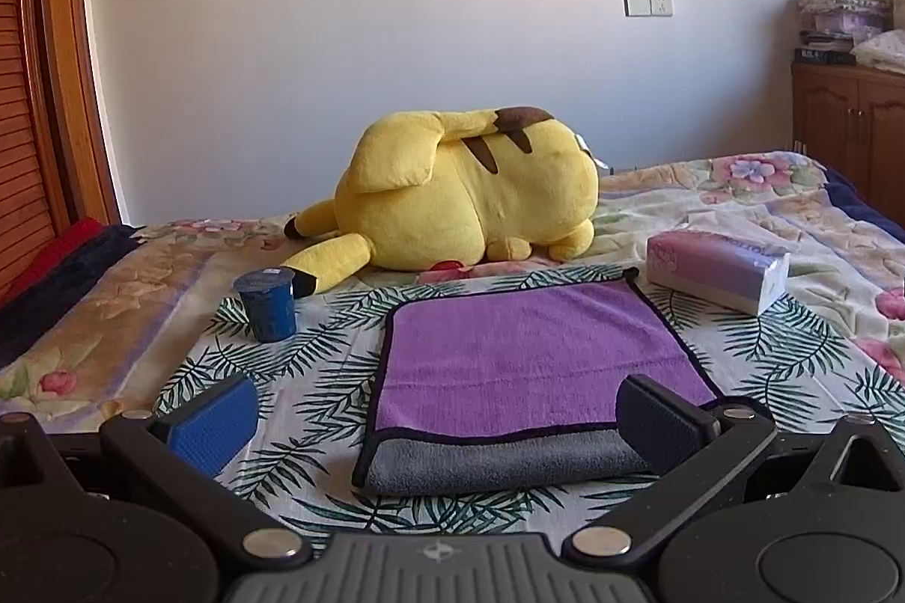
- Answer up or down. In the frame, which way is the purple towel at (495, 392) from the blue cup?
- Down.
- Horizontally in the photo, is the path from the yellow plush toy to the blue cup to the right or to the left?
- Left.
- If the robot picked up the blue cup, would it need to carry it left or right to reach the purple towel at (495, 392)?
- Right.
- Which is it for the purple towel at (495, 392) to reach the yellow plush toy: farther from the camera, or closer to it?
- Farther.
